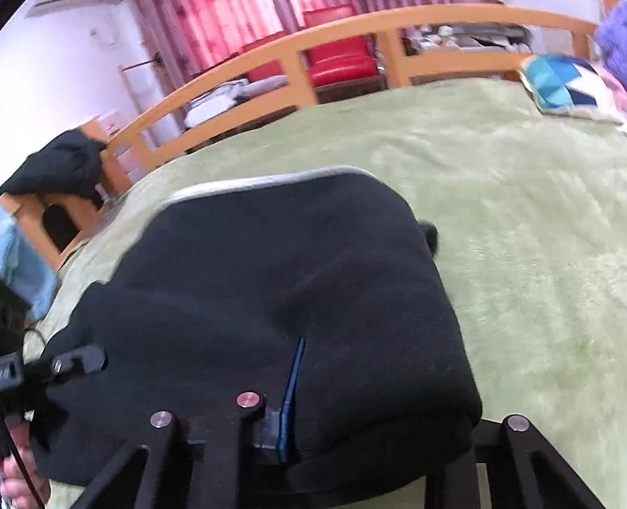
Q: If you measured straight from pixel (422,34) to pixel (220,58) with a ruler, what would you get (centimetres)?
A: 148.6 cm
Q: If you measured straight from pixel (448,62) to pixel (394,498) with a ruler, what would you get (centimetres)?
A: 92.3 cm
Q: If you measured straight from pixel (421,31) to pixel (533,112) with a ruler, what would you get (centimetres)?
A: 122.8 cm
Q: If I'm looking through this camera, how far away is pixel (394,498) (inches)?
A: 4.8 in
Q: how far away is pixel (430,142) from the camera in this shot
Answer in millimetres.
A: 432 mm
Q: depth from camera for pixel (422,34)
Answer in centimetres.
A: 118.3 cm
